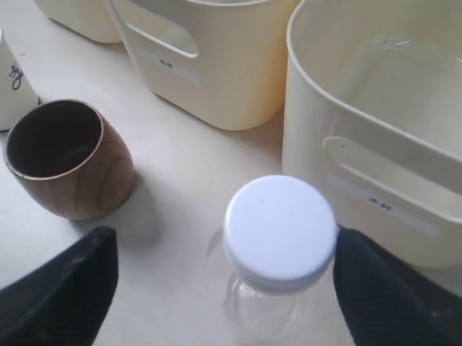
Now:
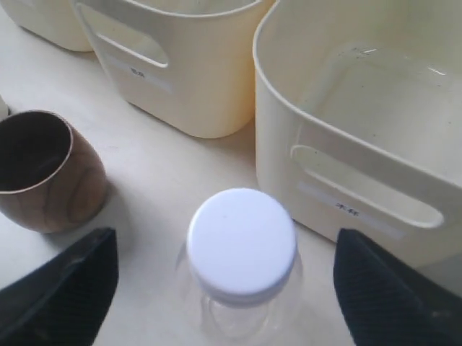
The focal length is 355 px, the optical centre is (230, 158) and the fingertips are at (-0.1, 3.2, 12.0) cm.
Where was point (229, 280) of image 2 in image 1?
[267, 265]
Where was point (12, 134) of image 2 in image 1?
[44, 122]
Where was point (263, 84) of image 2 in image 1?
[297, 73]
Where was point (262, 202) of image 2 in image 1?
[298, 191]
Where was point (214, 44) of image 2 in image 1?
[245, 33]
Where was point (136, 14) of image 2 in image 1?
[167, 3]
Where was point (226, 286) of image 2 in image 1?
[264, 271]
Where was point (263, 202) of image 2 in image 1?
[300, 191]
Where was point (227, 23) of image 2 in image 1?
[259, 11]
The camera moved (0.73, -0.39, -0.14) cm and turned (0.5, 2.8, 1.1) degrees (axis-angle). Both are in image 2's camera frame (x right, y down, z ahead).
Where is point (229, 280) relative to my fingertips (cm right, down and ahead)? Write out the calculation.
Match in image 1: (267, 265)
Lens distortion: small
Without the rotation = (267, 265) rotated by (-0.5, -2.8, -1.1) degrees = (252, 267)
Shift in x = 252 - 229 = 23 px
Pixels from centre = 252 - 230 = 22 px
Depth = (focal length * move right - pixels from centre * move ahead) / shift = (355 * 0.73 - 22 * (-0.14)) / 23 = (259.15 - (-3.08)) / 23 = 262.23 / 23 = 11.4 cm
Right of the camera = (x - centre x) * depth / focal length = (229 - 230) * 11.4 / 355 = 0.0 cm
Down from the camera = (y - centre y) * depth / focal length = (280 - 158) * 11.4 / 355 = 3.9 cm
From the fingertips = (right, down, depth) - fingertips = (0.0, 3.9, 11.4) - (-0.1, 3.2, 12.0) = (0.1, 0.7, -0.6) cm
Between the fingers? yes
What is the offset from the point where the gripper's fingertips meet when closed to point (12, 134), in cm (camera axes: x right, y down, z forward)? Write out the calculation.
Match in image 1: (44, 122)
Lens distortion: small, but the parallax is too slight for a reliable depth
Depth by eye ≈ 25.5 cm
Right of the camera ≈ -15.4 cm
Down from the camera ≈ -1.7 cm
From the fingertips = (right, down, depth) - fingertips = (-15.4, -1.7, 25.5) - (-0.1, 3.2, 12.0) = (-15.3, -4.9, 13.5) cm
Between the fingers? no
